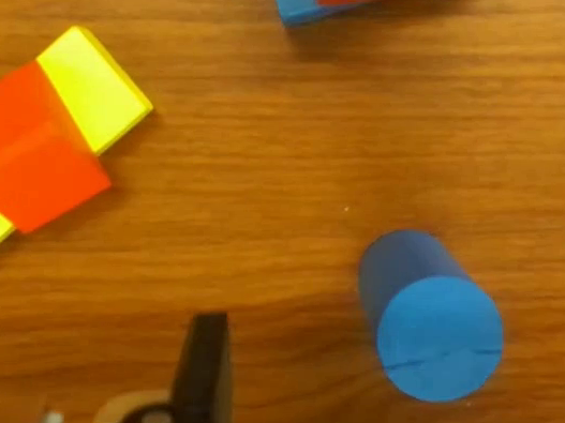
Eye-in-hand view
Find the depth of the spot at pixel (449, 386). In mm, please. 183mm.
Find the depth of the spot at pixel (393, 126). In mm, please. 237mm.
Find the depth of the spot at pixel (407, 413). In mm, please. 252mm.
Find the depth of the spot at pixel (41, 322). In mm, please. 253mm.
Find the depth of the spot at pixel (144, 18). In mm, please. 235mm.
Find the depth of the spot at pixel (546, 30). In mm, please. 230mm.
